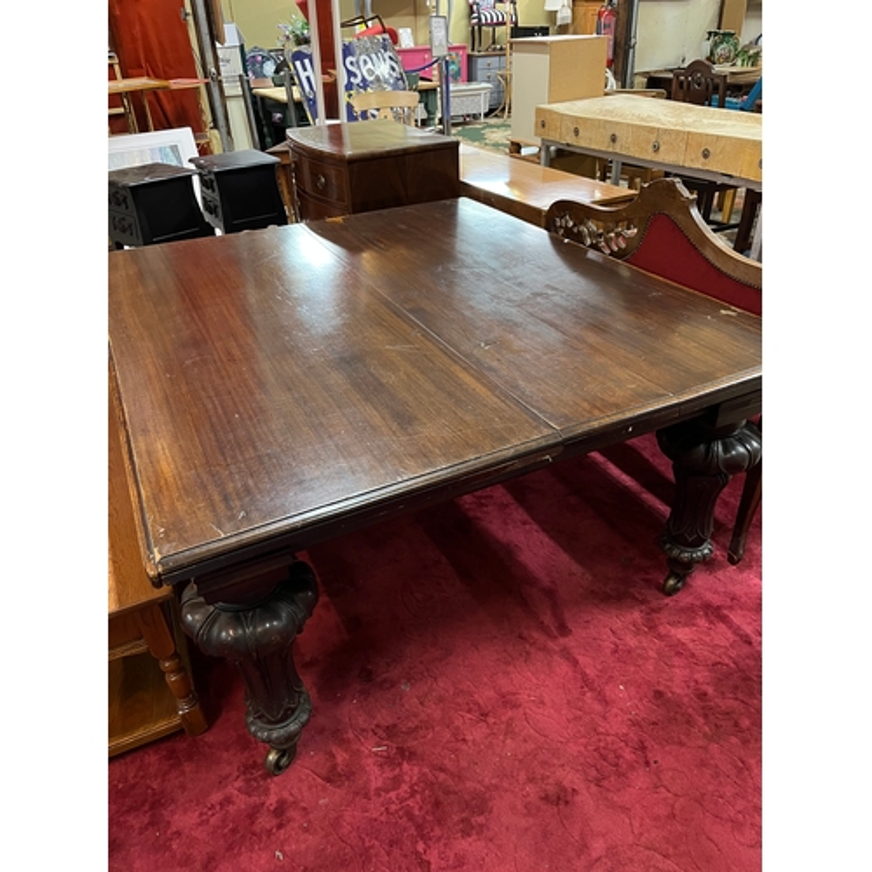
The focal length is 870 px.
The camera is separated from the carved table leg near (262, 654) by 214.9 cm.
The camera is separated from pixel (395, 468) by 199.9 cm.
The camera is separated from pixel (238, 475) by 199.8 cm.
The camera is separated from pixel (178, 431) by 214.5 cm.
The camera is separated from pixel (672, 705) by 263.5 cm.
